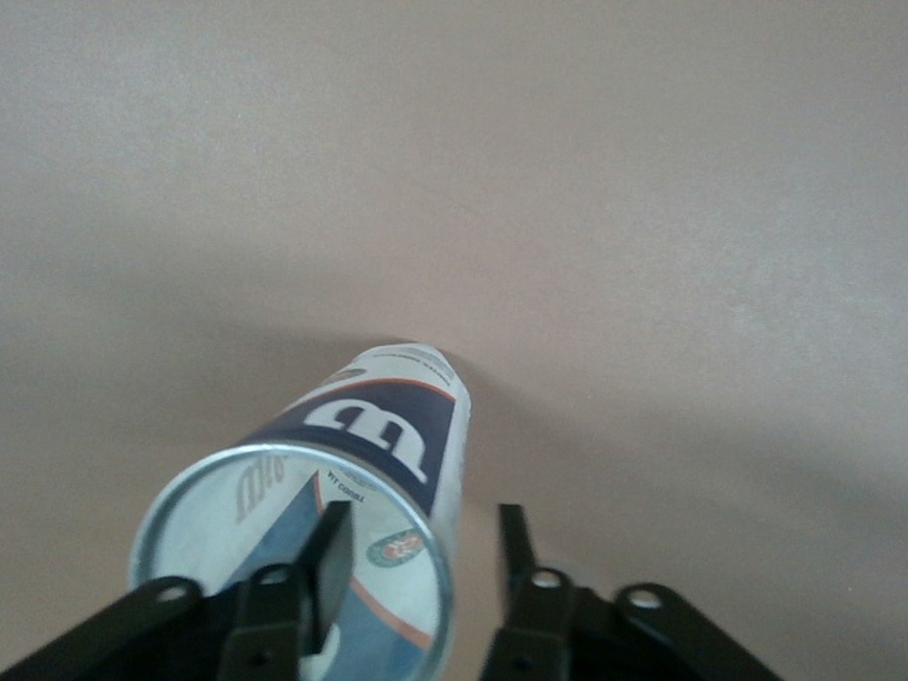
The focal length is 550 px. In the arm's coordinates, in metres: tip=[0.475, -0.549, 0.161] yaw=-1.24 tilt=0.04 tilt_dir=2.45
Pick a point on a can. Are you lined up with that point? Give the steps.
Can: pixel (373, 440)
Where the gripper would land: (451, 419)
Error right in the image ≈ -0.012 m
Error up in the image ≈ 0.038 m, ignoring height (the point only appears below the landing spot because of the viewpoint)
Image right, in the arm's axes = (cos(yaw), sin(yaw)) = (cos(-1.24), sin(-1.24)) = (0.325, -0.946)
Image up, in the arm's axes = (-sin(yaw), cos(yaw)) = (0.946, 0.325)
Move = error right · image right + error up · image up = -0.012 · (0.325, -0.946) + 0.038 · (0.946, 0.325) = (0.032, 0.024) m
New position = tip + move = (0.475, -0.549) + (0.032, 0.024) = (0.507, -0.525) m
Distance to move = √(0.032² + 0.024²) = 0.040 m
Lined up (within 0.02 m)? 0.040 ≥ 0.02, so no
